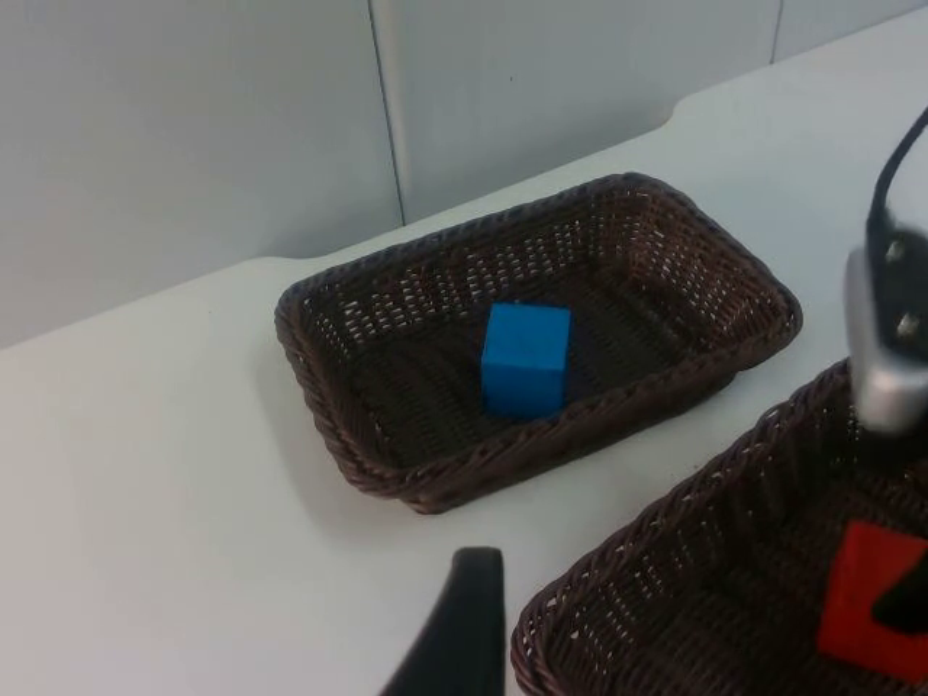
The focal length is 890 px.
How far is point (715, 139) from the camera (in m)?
0.784
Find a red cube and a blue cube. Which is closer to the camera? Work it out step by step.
Red cube: pixel (870, 601), depth ≈ 41.1 cm
Blue cube: pixel (525, 358), depth ≈ 52.1 cm
Compare the depths: 41.1 < 52.1
Closer: red cube
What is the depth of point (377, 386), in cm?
58.3
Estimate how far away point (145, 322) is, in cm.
66.5
